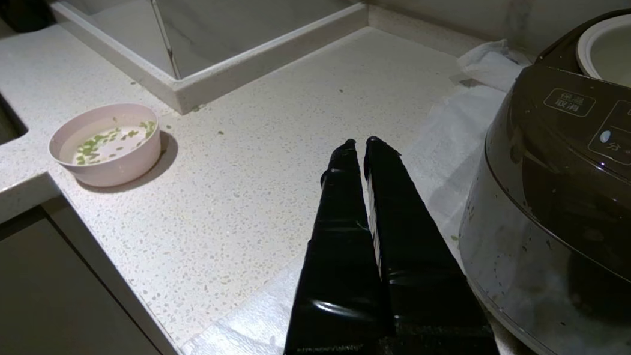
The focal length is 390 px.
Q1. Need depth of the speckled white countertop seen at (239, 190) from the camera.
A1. It's about 450 millimeters away.

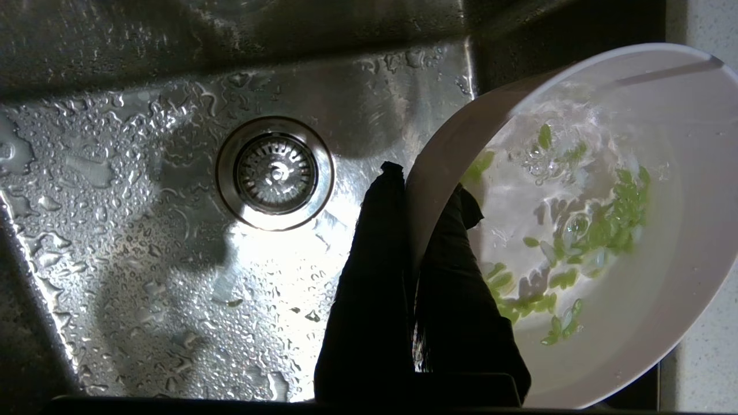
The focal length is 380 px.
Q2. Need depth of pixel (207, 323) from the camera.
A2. It's about 393 millimeters away.

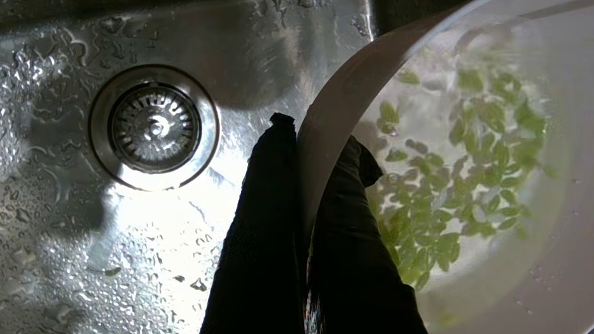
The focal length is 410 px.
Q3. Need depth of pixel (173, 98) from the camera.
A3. It's about 369 millimeters away.

